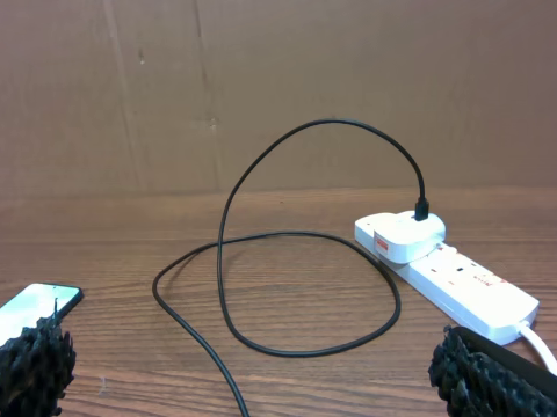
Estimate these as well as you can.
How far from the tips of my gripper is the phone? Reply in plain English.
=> roughly 39.8 centimeters
